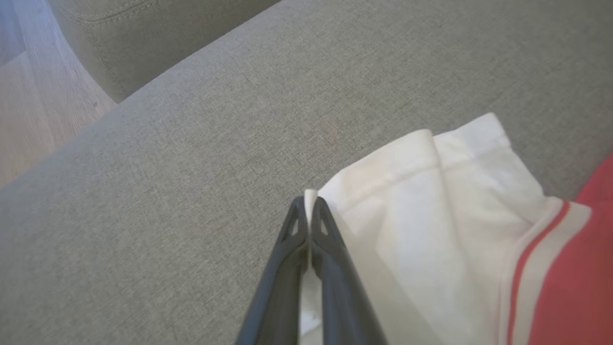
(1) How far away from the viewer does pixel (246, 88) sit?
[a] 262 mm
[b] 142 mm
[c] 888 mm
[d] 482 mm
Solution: [b] 142 mm
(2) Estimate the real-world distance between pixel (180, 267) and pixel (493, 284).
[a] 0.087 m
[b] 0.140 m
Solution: [b] 0.140 m
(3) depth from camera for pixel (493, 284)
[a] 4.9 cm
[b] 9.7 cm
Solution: [b] 9.7 cm
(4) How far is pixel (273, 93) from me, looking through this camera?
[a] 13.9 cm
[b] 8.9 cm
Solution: [a] 13.9 cm
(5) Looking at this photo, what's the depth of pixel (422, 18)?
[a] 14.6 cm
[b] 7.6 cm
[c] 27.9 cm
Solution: [a] 14.6 cm
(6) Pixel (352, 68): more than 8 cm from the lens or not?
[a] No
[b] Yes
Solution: [b] Yes
